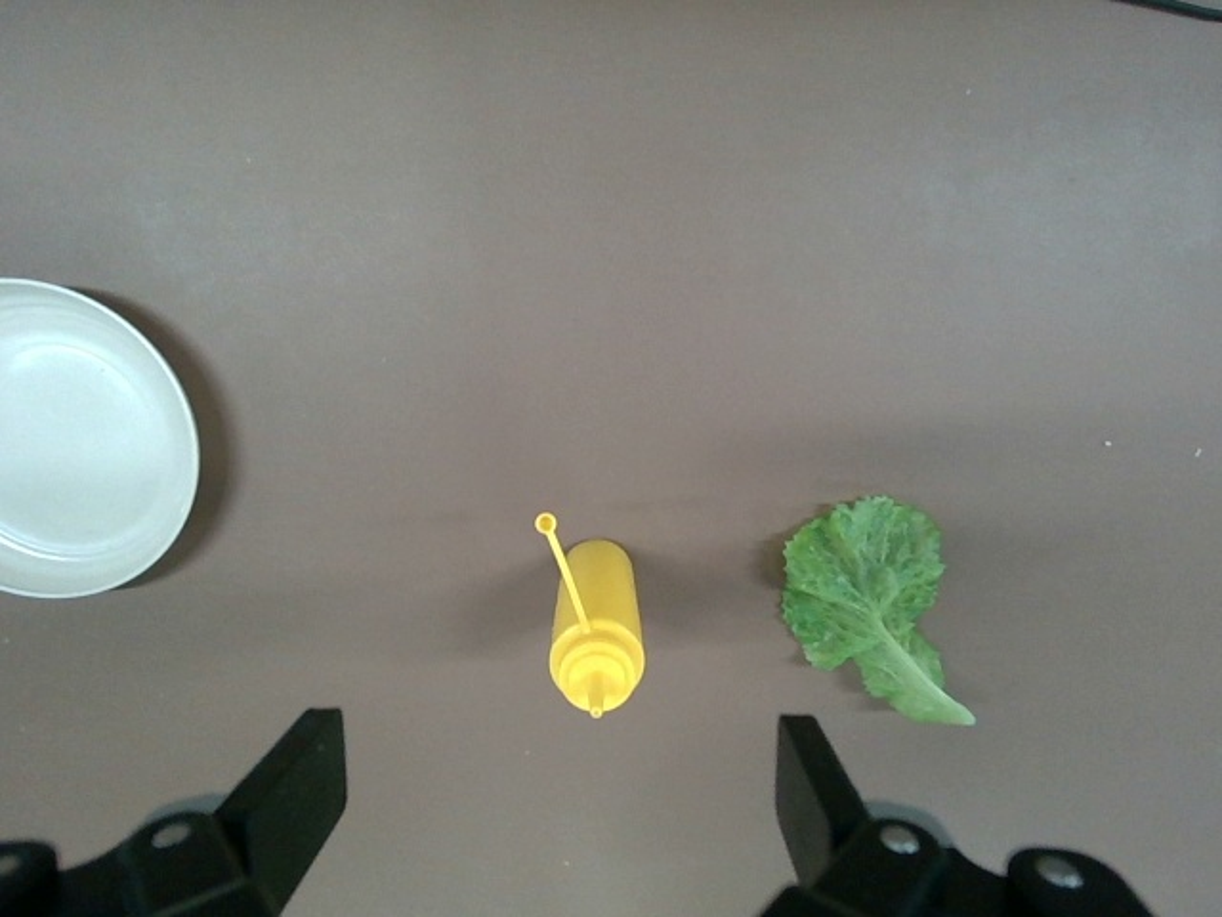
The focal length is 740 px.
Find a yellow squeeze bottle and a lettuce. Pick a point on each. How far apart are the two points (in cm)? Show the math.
Yellow squeeze bottle: at (596, 631), depth ≈ 36.6 cm
Lettuce: at (863, 564), depth ≈ 49.2 cm
Offset across the image ≈ 17.6 cm
Depth offset = 49.2 - 36.6 = 12.6 cm
Straight-line distance = sqrt(offset across the image^2 + depth offset^2) = sqrt(17.6^2 + 12.6^2) = 21.6 cm
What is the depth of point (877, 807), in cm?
54.9
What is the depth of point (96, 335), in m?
0.449
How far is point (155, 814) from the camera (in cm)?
53.2
